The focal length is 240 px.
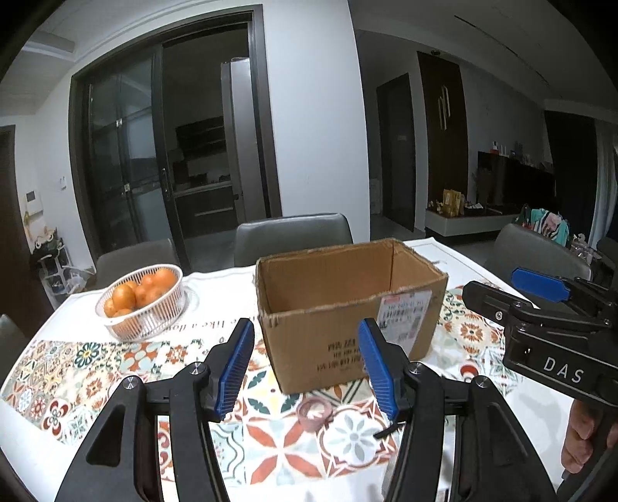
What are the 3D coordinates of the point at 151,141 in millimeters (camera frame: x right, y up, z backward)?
(-1033, 811, -1188)

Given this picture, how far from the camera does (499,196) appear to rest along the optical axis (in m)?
2.27

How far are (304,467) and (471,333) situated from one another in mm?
357

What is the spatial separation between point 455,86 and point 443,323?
3003mm

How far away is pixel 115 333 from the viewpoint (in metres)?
0.37

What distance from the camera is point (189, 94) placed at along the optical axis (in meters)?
2.48

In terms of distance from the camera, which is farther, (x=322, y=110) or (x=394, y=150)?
(x=394, y=150)

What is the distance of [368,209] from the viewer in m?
1.53

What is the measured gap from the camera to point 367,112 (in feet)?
9.95

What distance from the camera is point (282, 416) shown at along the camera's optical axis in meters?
0.26

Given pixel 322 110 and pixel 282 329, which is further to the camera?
pixel 322 110

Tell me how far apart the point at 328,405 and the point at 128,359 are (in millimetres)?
396

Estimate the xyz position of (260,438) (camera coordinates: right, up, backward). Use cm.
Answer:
(-5.7, -21.9, -23.4)

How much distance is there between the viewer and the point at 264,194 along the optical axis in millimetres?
1462

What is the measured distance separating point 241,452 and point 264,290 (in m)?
0.23

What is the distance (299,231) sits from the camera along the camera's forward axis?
0.72 meters

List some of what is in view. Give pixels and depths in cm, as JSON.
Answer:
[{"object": "open cardboard box", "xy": [348, 309], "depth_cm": 24.0}]

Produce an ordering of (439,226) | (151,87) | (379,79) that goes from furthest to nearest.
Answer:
1. (379,79)
2. (439,226)
3. (151,87)
